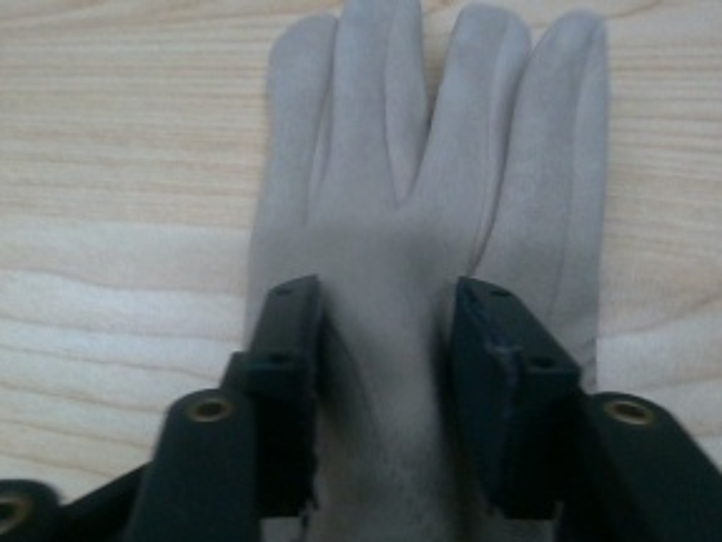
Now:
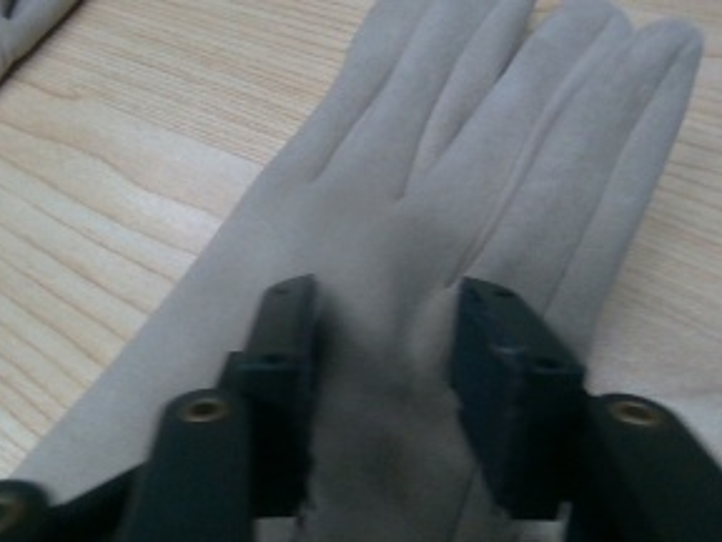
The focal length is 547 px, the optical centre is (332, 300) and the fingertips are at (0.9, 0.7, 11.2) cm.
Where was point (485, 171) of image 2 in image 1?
[467, 165]
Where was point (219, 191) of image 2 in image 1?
[194, 266]
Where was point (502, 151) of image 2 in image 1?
[474, 144]
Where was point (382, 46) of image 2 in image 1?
[303, 82]
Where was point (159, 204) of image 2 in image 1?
[134, 298]
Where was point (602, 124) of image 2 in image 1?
[556, 103]
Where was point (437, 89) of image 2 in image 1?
[381, 104]
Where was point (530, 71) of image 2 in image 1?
[467, 72]
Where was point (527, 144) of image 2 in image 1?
[491, 135]
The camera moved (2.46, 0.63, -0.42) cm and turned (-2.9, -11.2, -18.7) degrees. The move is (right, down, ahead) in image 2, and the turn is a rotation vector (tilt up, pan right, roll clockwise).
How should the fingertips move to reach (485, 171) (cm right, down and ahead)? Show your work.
Same point in image 1: (467, 165)
Lens distortion: small
Corrected for the turn = (467, 165) rotated by (2.9, 11.2, 18.7) degrees = (634, 197)
Disparity in x = 634 - 485 = 149 px
Pixels from centre = 634 - 332 = 302 px
Depth = (focal length × move right - pixels from centre × move ahead) / disparity = (547 × 2.46 - 302 × (-0.42)) / 149 = (1345.62 - (-126.84)) / 149 = 1472.46 / 149 = 9.9 cm
Right of the camera = (x - centre x) × depth / focal length = (485 - 332) × 9.9 / 547 = 2.8 cm
Down from the camera = (y - centre y) × depth / focal length = (171 - 300) × 9.9 / 547 = -2.3 cm
From the fingertips = (right, down, depth) - fingertips = (2.8, -2.3, 9.9) - (0.9, 0.7, 11.2) = (1.9, -3.0, -1.3) cm
Between the fingers? no
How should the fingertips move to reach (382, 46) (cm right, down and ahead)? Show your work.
Same point in image 1: (303, 82)
Lens distortion: small
Corrected for the turn = (303, 82) rotated by (2.9, 11.2, 18.7) degrees = (489, 65)
Disparity in x = 489 - 382 = 107 px
Pixels from centre = 489 - 332 = 157 px
Depth = (focal length × move right - pixels from centre × move ahead) / disparity = (547 × 2.46 - 157 × (-0.42)) / 107 = (1345.62 - (-65.94)) / 107 = 1411.56 / 107 = 13.2 cm
Right of the camera = (x - centre x) × depth / focal length = (382 - 332) × 13.2 / 547 = 1.2 cm
Down from the camera = (y - centre y) × depth / focal length = (46 - 300) × 13.2 / 547 = -6.1 cm
From the fingertips = (right, down, depth) - fingertips = (1.2, -6.1, 13.2) - (0.9, 0.7, 11.2) = (0.3, -6.8, 2.0) cm
Between the fingers? no
